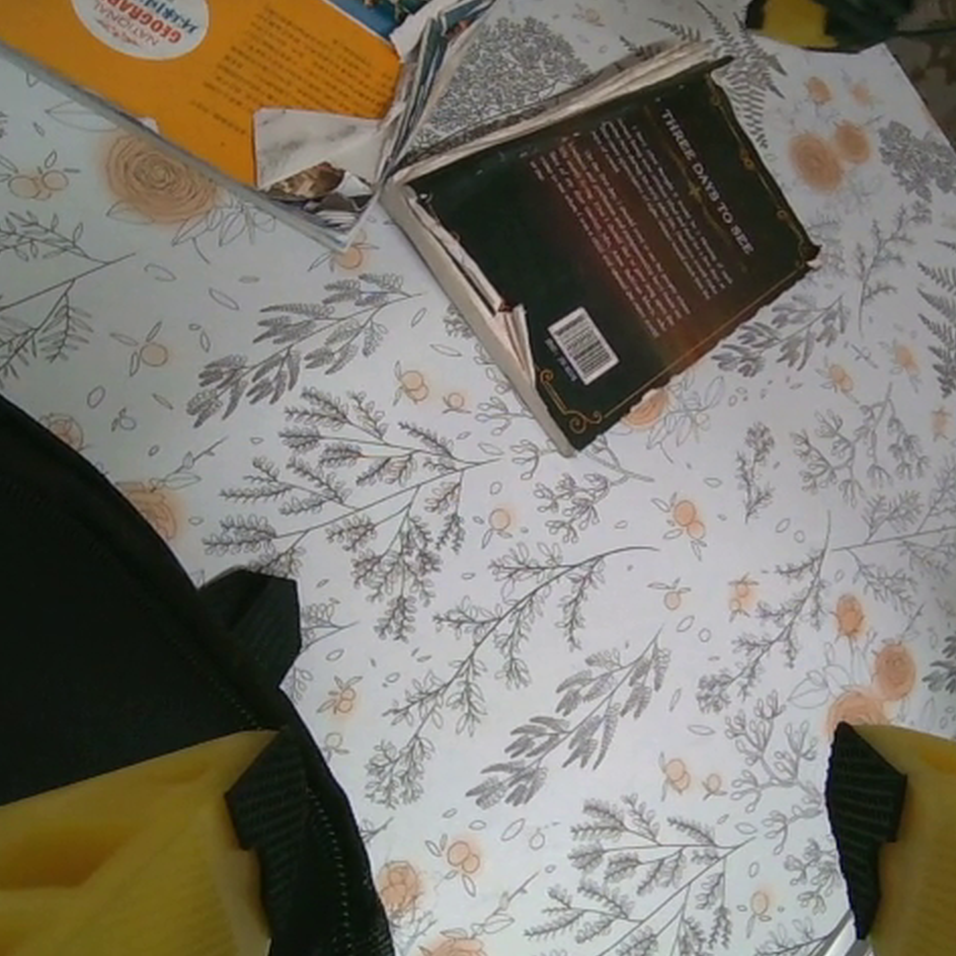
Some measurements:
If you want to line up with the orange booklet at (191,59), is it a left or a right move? left
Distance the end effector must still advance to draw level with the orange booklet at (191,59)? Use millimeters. Still 291 mm.
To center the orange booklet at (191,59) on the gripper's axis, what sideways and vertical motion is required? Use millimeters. Shift 150 mm to the left and 85 mm up.
